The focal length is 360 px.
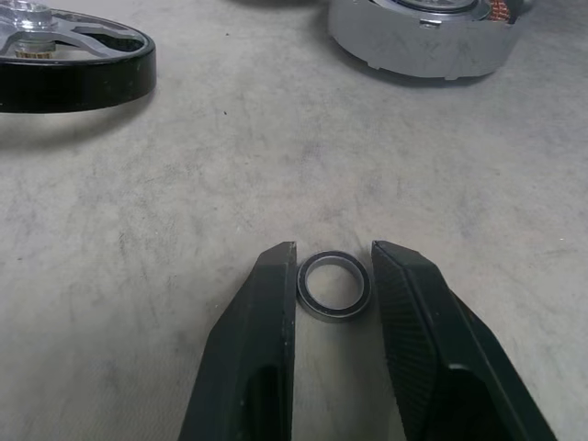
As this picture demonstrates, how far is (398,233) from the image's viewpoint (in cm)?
11.0

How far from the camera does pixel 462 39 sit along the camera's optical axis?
14.5cm

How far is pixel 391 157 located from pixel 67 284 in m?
0.11

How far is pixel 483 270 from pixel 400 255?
0.101ft

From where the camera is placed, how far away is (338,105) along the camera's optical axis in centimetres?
14.8

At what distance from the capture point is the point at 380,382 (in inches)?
3.21

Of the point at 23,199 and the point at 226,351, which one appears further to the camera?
the point at 23,199

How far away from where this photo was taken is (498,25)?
0.14 m

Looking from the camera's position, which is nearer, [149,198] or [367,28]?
[149,198]

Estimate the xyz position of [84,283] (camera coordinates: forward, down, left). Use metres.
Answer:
(0.094, 0.016, 0.055)

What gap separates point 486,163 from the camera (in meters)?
0.13

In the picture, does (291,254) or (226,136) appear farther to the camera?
(226,136)

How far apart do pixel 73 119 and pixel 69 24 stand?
0.04 m

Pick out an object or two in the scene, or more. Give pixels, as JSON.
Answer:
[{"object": "tiny thin ring", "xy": [333, 286]}]

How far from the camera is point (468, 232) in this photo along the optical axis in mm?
111

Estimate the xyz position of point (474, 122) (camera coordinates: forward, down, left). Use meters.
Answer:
(0.145, -0.041, -0.073)

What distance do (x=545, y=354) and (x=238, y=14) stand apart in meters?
0.21

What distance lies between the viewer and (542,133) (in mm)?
143
